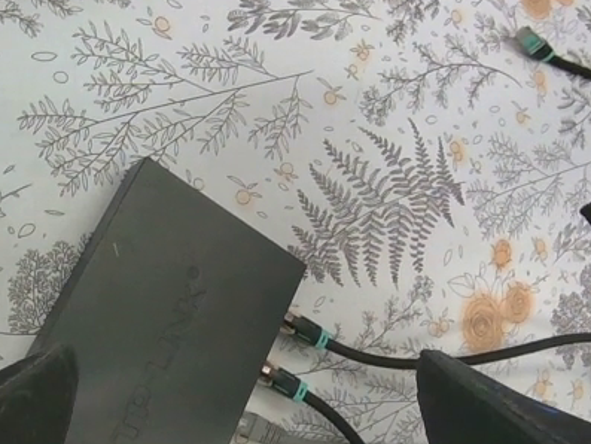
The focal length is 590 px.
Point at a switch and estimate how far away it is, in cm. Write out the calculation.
Position in the image: (165, 400)
Opposite edges: (48, 318), (244, 404)
Span in the image = sqrt((244 - 48)**2 + (404 - 318)**2) = 214 px
Real span ~ 10.0 cm
Depth = focal length * real span / span in the image = 590 * 10.0 / 214 = 27.6 cm
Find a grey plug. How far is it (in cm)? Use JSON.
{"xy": [270, 434], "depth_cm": 30.0}
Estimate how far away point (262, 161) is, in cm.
32.3
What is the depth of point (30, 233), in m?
0.262
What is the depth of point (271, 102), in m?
0.328
